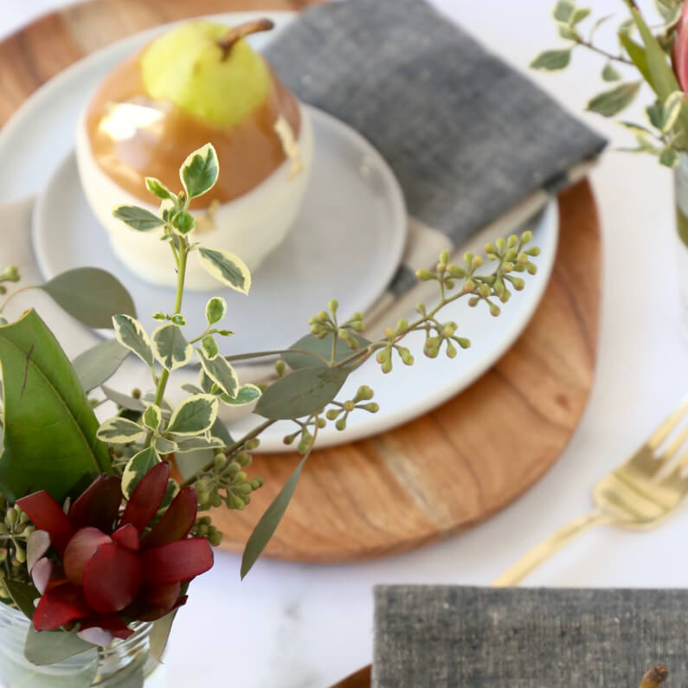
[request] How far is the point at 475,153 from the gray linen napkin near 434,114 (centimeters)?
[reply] Around 3.7 centimeters
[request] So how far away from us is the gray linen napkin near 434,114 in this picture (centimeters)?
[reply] Around 99.9 centimeters
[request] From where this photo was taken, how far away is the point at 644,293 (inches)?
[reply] Around 38.2 inches
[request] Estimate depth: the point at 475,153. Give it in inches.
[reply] Around 38.5 inches
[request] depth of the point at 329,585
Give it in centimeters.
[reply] Around 85.5 centimeters
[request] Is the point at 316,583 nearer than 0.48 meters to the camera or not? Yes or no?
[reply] No
